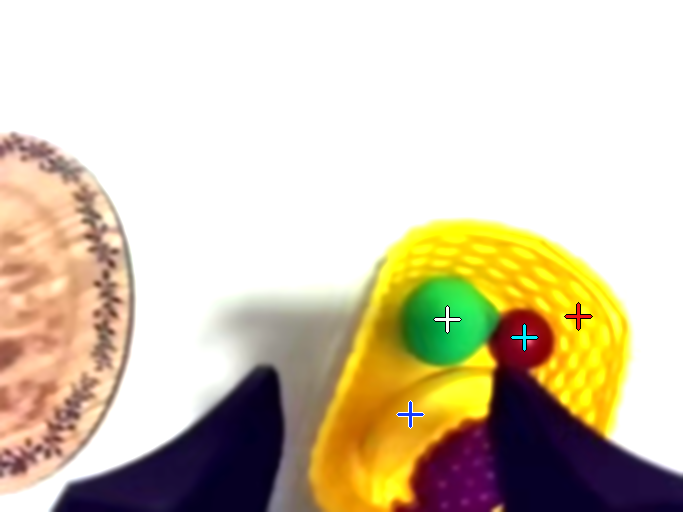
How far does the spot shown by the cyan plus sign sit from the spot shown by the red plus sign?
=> 4.2 centimeters
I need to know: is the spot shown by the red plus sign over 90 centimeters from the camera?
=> No
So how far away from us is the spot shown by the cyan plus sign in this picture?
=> 38.1 centimeters
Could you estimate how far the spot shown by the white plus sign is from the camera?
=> 36.4 centimeters
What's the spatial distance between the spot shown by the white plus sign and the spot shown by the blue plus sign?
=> 7.9 centimeters
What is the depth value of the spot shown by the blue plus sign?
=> 38.7 centimeters
